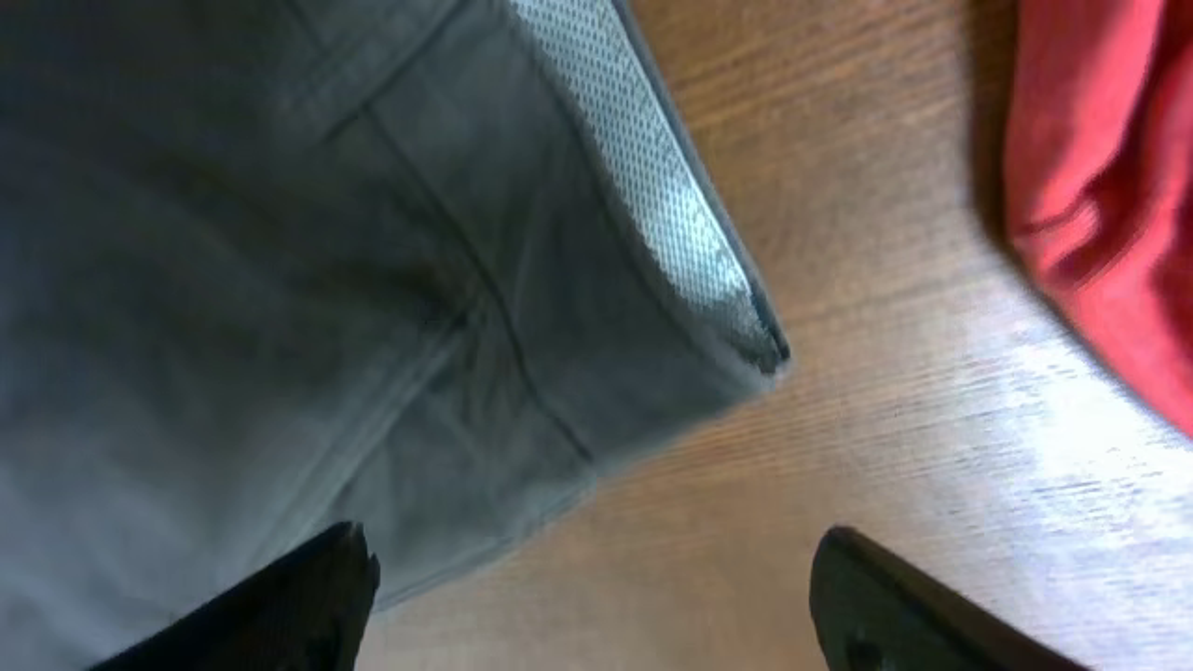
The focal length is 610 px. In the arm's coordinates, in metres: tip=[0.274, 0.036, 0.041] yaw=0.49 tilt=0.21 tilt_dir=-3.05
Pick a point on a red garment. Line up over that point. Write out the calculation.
Red garment: at (1100, 131)
Where the gripper would land: (630, 417)
Offset right in the image ≈ 0.074 m
Offset up in the image ≈ 0.064 m
Image right, in the arm's axes = (cos(yaw), sin(yaw)) = (cos(0.49), sin(0.49)) = (0.882, 0.471)
Image up, in the arm's axes = (-sin(yaw), cos(yaw)) = (-0.471, 0.882)
Move = offset right × image right + offset up × image up = 0.074 × (0.882, 0.471) + 0.064 × (-0.471, 0.882) = (0.035, 0.091) m
Goal = tip + move = (0.274, 0.036) + (0.035, 0.091) = (0.309, 0.127) m
Length of the move = √(0.035² + 0.091²) = 0.097 m
Lined up to begin with (within 0.02 m)? 0.097 ≥ 0.02, so no
